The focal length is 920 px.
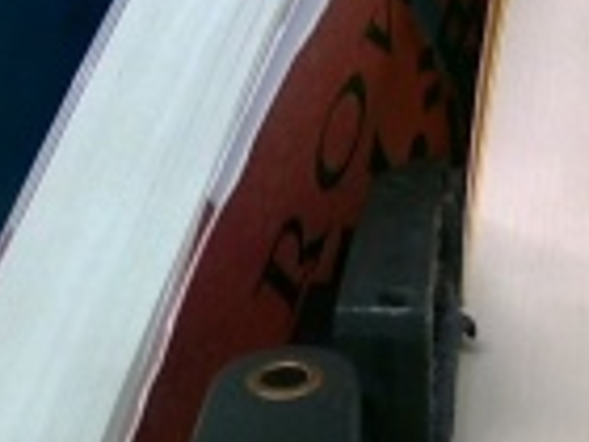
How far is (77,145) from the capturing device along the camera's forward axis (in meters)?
0.09

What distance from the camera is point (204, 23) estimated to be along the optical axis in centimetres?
9.2

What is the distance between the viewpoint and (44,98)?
123mm

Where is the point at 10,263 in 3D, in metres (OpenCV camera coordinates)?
(-0.025, 0.004, 0.089)

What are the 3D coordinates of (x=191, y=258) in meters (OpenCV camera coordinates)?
(-0.008, 0.003, 0.077)

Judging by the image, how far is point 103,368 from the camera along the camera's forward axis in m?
0.07

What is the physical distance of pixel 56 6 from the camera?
11.9 centimetres

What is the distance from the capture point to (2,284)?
0.292 ft

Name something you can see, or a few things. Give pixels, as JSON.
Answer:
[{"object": "red-covered book", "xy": [372, 90]}]

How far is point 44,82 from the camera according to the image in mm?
122

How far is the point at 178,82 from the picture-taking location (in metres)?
0.09
